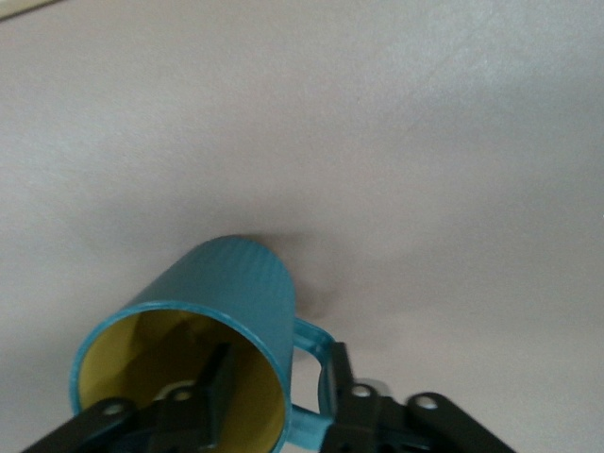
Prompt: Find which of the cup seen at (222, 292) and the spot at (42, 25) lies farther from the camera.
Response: spot at (42, 25)

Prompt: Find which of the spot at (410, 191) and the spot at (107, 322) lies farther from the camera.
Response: spot at (410, 191)

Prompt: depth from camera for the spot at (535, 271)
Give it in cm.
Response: 21.2

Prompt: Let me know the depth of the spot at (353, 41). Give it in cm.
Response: 18.8

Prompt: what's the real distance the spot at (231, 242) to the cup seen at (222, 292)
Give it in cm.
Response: 6.8

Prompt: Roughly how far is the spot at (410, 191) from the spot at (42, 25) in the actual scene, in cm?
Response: 21.3

